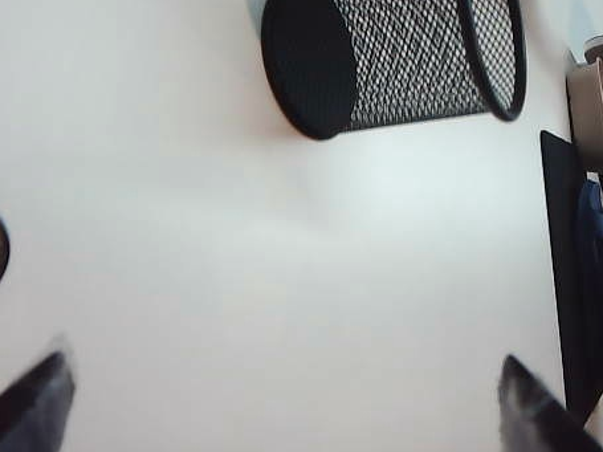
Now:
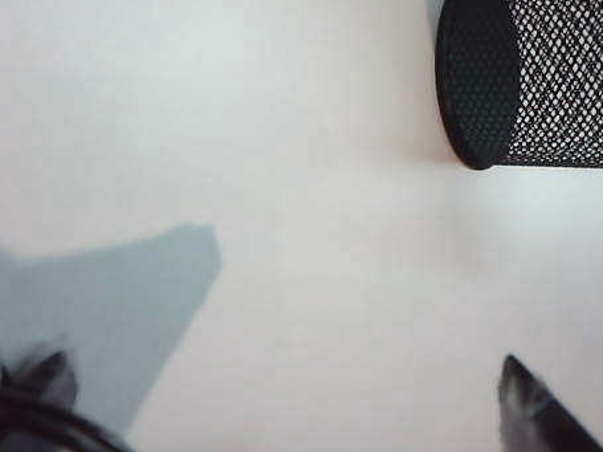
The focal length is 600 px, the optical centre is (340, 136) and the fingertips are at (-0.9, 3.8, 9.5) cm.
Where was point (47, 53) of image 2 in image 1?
out of view
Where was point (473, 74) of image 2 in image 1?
[299, 60]
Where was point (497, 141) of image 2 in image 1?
[337, 113]
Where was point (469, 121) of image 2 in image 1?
[306, 99]
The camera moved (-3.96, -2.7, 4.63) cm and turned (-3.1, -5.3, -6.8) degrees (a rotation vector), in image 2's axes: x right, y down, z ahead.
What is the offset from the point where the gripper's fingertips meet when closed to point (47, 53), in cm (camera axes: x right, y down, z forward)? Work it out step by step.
In image 1: out of view, so can't triangulate
Depth by eye ≈ 10.4 cm
Right of the camera = (x − centre x) × depth / focal length = (47 − 340) × 10.4 / 600 = -5.1 cm
Down from the camera = (y − centre y) × depth / focal length = (53 − 136) × 10.4 / 600 = -1.4 cm
Offset = (right, down, depth) − fingertips = (-5.1, -1.4, 10.4) − (-0.9, 3.8, 9.5) = (-4.2, -5.2, 0.9) cm
Between the fingers? no
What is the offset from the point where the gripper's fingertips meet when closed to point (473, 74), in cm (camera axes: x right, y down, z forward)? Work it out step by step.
In image 1: (299, 60)
Lens distortion: small
Corrected for the turn = (299, 60) rotated by (3.1, 5.3, 6.8) degrees = (366, 26)
Disparity in x = 366 − 473 = -107 px
Pixels from centre = 366 − 340 = 26 px
Depth = (focal length × move right − pixels from centre × move ahead) / disparity = (600 × (-3.96) − 26 × 4.63) / (-107) = (-2376 − 120.38) / (-107) = -2496.38 / (-107) = 23.3 cm
Right of the camera = (x − centre x) × depth / focal length = (473 − 340) × 23.3 / 600 = 5.2 cm
Down from the camera = (y − centre y) × depth / focal length = (74 − 136) × 23.3 / 600 = -2.4 cm
Offset = (right, down, depth) − fingertips = (5.2, -2.4, 23.3) − (-0.9, 3.8, 9.5) = (6.1, -6.2, 13.8) cm
Between the fingers? no
